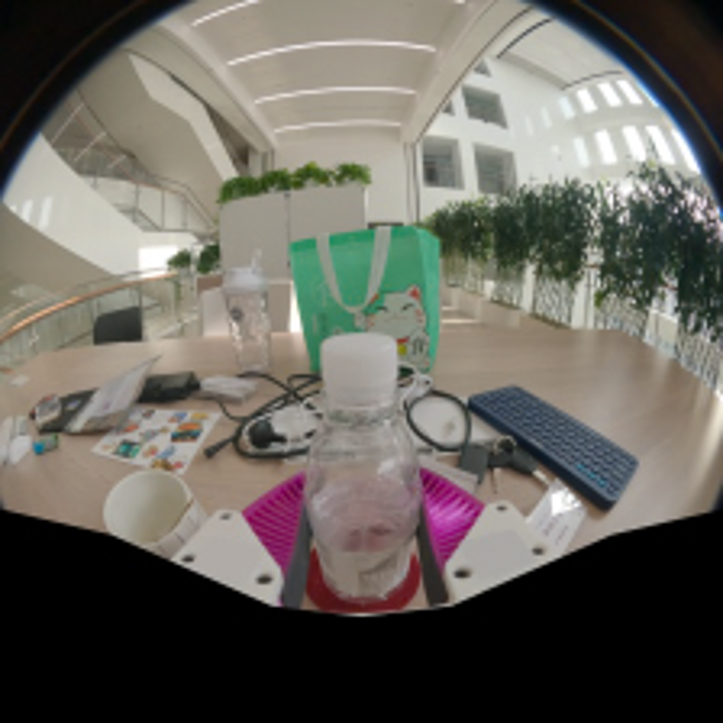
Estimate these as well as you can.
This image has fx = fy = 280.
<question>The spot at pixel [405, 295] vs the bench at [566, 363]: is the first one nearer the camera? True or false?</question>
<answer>true</answer>
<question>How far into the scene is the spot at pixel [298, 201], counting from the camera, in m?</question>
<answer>2.4</answer>
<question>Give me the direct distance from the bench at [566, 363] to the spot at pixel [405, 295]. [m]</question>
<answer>0.4</answer>
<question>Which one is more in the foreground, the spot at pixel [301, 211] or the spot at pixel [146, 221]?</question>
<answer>spot at pixel [301, 211]</answer>
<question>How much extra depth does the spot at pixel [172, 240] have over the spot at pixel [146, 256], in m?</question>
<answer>0.7</answer>
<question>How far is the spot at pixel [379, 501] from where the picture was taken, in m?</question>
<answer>0.1</answer>
